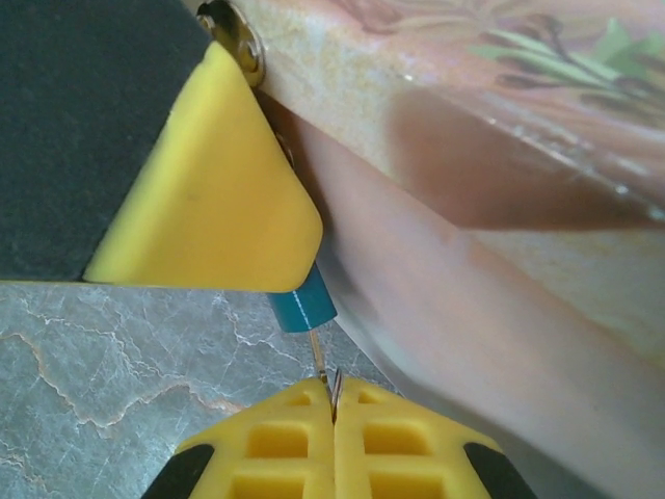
How much deeper does point [335, 361] sit in the image than the padlock @ [301, 310]?
86 millimetres

how far away is point [201, 389] from the camera in this shot
184 millimetres

Estimate depth: the thin metal key @ [336, 390].
83 millimetres

From the camera's point of view, which is nearer: point [126, 319] or point [267, 237]?
Point [267, 237]

From the padlock @ [301, 310], how far is point [224, 453]?
33 millimetres

Could you estimate how far the metal clasp @ [234, 42] is from the camera?
66 millimetres

